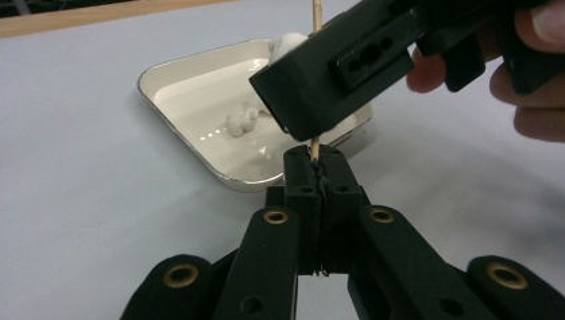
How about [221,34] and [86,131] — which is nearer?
[86,131]

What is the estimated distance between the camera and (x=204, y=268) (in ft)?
0.199

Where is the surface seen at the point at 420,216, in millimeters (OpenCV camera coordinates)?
(92, 38, 196)

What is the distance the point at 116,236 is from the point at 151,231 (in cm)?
1.8

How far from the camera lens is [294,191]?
0.261 feet

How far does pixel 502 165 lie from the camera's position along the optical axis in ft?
0.794

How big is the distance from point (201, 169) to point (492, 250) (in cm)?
19.7

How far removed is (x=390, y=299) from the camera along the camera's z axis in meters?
0.055

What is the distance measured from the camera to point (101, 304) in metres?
0.138

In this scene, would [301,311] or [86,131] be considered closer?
[301,311]

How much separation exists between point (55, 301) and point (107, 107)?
0.148 m

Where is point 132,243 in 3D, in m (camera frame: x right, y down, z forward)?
(-0.082, 0.046, 0.160)

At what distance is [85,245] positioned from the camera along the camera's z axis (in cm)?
15.6

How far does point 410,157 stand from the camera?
9.24 inches

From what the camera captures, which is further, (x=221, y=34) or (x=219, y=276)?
(x=221, y=34)

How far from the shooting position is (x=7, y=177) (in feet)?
0.585

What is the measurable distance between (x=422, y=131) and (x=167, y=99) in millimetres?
222

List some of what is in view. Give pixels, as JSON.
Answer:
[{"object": "thin wooden skewer", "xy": [312, 147]}, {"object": "tray", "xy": [171, 120]}]
